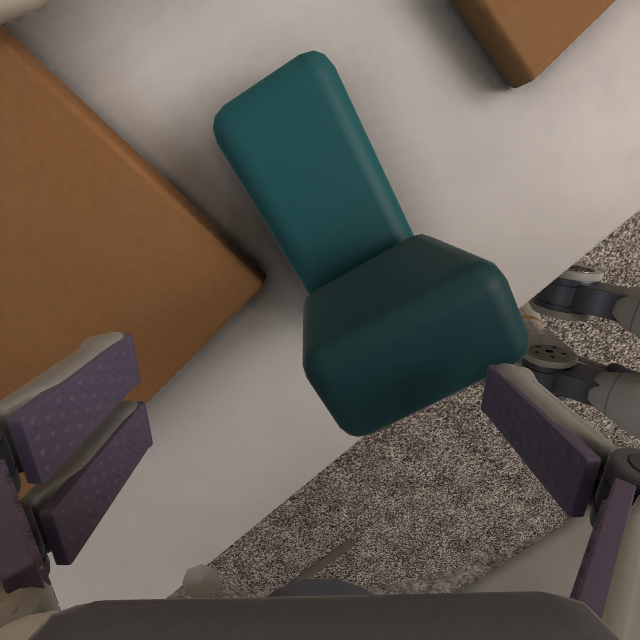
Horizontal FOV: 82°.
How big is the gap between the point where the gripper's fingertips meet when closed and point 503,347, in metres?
0.075

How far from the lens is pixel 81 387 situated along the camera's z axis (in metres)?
0.096

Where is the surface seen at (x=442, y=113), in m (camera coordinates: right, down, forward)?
(0.086, -0.144, 0.257)

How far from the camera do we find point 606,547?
63 millimetres

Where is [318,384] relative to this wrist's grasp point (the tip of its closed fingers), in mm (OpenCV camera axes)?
(1, 2, 17)

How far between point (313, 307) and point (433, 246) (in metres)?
0.068

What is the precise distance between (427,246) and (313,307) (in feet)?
0.215

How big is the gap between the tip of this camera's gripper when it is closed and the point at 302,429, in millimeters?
228

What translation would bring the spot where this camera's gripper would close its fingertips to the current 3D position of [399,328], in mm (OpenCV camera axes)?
(32, -21, 9)

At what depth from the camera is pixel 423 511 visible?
4.525ft

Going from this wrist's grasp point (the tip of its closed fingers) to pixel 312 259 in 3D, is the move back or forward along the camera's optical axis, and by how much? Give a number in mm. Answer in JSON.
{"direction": "forward", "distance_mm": 98}

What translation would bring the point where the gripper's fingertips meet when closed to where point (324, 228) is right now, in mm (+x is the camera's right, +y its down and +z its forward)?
(4, -80, 92)

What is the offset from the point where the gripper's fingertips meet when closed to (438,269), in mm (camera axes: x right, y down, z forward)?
(50, -45, 20)

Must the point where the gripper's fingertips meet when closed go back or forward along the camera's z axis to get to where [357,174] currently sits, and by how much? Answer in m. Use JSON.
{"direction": "forward", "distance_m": 0.082}

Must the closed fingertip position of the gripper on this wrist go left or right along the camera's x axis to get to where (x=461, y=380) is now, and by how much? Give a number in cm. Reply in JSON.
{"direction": "right", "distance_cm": 5.9}

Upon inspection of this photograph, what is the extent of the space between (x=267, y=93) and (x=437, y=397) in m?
0.178

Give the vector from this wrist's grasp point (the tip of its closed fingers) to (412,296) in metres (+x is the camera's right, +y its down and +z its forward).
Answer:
(0.038, -0.034, 0.013)

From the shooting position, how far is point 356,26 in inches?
9.34

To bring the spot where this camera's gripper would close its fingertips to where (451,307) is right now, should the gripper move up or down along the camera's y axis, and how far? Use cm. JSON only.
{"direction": "up", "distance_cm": 2.9}

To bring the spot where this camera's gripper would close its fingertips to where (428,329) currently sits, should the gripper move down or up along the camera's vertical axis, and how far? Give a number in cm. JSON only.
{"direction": "up", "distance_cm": 2.1}
